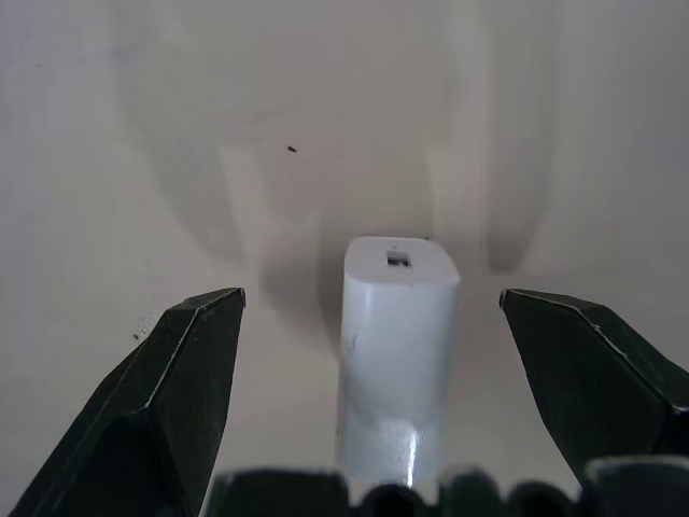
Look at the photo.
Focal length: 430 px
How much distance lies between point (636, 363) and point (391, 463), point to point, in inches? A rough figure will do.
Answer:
~2in
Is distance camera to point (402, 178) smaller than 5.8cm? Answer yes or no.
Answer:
No
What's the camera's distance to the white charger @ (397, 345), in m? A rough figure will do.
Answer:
~0.09m
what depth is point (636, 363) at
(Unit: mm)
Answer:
~65mm
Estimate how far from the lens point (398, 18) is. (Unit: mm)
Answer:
~98mm
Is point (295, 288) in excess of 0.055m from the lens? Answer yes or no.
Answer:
Yes
